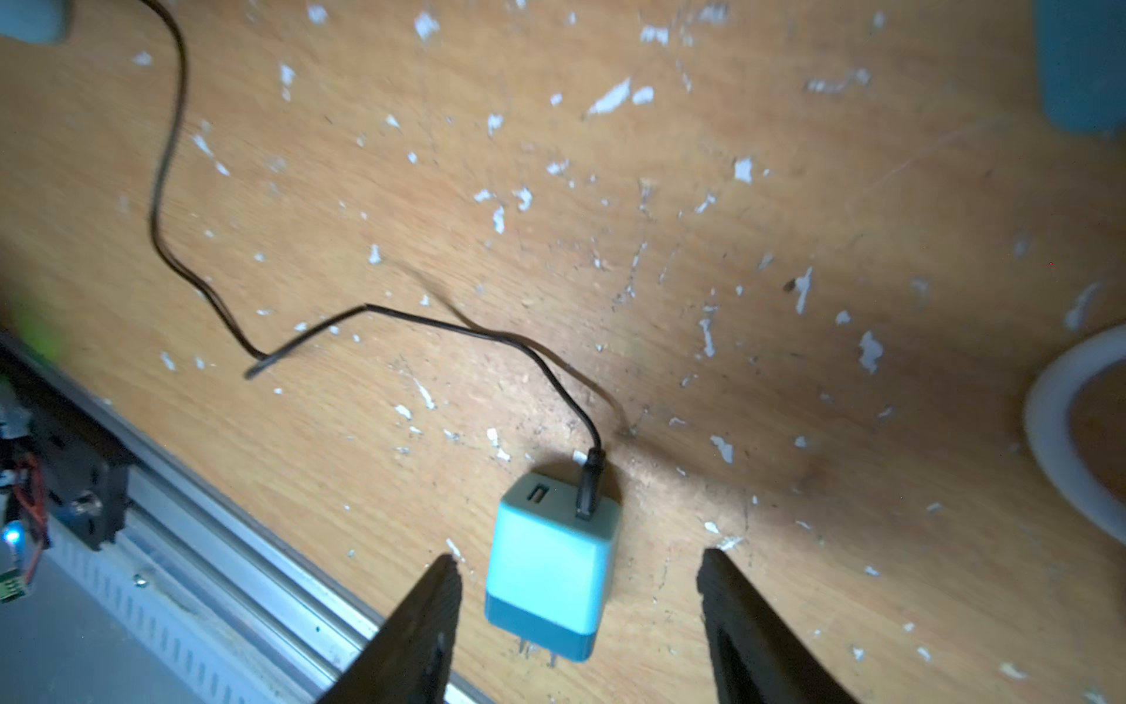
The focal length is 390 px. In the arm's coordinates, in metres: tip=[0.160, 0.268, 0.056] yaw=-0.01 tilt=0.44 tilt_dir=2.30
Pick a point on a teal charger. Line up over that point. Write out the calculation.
Teal charger: at (549, 549)
Going straight down, the gripper lands at: (613, 480)
Offset right in the picture ≈ -0.016 m
Offset up in the picture ≈ -0.012 m
Picture right, in the arm's axes = (cos(yaw), sin(yaw)) = (cos(-0.01), sin(-0.01)) = (1.000, -0.010)
Picture up, in the arm's axes = (-sin(yaw), cos(yaw)) = (0.010, 1.000)
Move = offset right × picture right + offset up × picture up = -0.016 × (1.000, -0.010) + (-0.012) × (0.010, 1.000) = (-0.016, -0.012) m
New position = tip + move = (0.160, 0.268) + (-0.016, -0.012) = (0.144, 0.256) m
Length of the move = √((-0.016)² + (-0.012)²) = 0.02000 m
Lined up before moving (within 0.02 m)? 0.02000 ≥ 0.02, so no
